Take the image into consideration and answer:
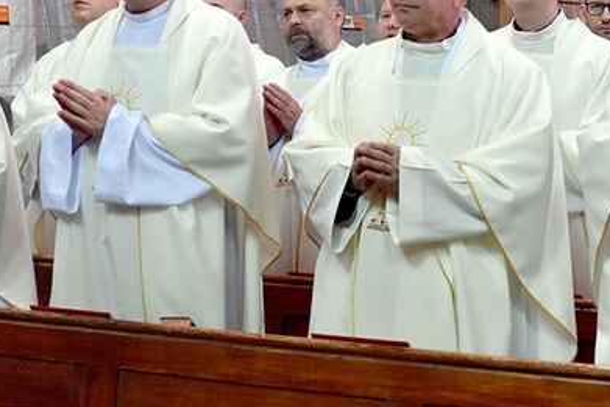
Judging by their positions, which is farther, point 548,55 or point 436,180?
point 548,55

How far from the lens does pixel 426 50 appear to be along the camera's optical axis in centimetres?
432

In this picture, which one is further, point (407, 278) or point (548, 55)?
point (548, 55)

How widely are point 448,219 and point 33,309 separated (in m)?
1.16

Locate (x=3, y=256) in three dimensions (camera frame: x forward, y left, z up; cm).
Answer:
(483, 99, -17)

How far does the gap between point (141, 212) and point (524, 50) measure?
196 centimetres

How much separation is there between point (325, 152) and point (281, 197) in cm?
181

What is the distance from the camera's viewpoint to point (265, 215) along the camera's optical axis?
4.54 m

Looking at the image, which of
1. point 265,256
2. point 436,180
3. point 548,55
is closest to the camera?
point 436,180

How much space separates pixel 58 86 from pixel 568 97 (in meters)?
2.21

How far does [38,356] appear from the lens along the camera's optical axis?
11.5 ft

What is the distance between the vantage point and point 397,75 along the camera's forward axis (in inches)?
171

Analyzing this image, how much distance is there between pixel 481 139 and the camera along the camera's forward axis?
4210mm

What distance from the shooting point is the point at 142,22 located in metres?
4.61

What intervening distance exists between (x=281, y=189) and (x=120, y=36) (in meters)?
1.48

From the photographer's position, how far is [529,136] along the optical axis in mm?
4079

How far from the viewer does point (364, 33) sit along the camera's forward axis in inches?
417

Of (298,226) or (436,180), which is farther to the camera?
(298,226)

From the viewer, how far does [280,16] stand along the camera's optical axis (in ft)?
31.4

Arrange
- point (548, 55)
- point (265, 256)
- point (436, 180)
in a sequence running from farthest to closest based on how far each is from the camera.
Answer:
point (548, 55), point (265, 256), point (436, 180)

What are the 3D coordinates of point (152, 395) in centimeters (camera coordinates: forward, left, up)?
(338, 35, -44)

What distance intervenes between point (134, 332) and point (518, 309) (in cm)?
129

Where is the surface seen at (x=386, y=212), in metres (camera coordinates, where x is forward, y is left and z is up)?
(4.13, -0.23, -0.03)
